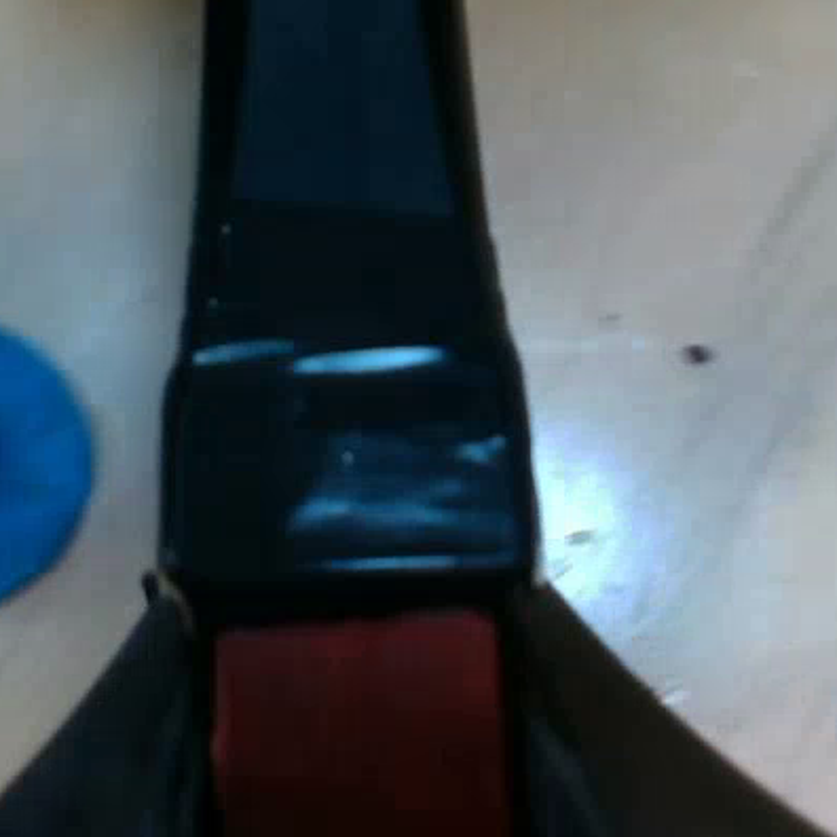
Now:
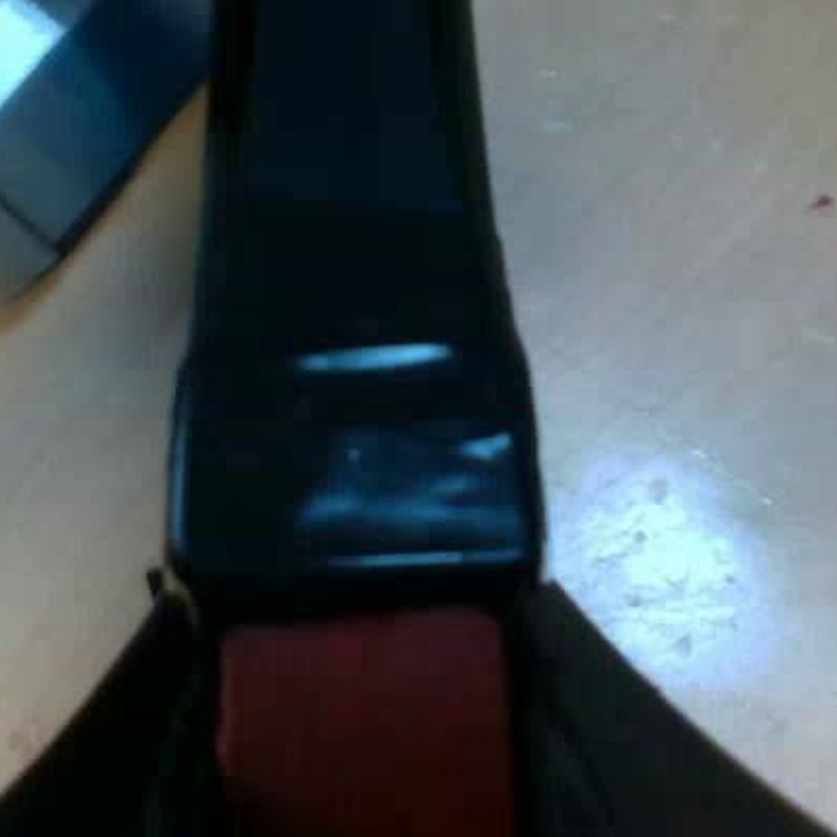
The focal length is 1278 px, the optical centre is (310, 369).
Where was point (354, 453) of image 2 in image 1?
moved
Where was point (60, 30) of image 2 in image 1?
out of view
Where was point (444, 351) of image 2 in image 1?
moved
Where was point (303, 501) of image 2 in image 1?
moved
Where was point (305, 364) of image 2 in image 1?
moved
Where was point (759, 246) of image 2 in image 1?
hidden
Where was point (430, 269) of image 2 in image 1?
moved
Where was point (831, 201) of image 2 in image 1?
hidden
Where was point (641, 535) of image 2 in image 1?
hidden
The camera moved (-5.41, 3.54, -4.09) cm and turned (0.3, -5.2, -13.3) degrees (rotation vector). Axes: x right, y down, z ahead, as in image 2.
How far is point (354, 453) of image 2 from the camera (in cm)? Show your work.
Same point in image 1: it moved, so can't triangulate
Estimated depth ~ 8.9 cm
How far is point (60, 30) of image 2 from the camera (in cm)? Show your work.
Same point in image 1: out of view, so can't triangulate
Estimated depth ~ 22.2 cm
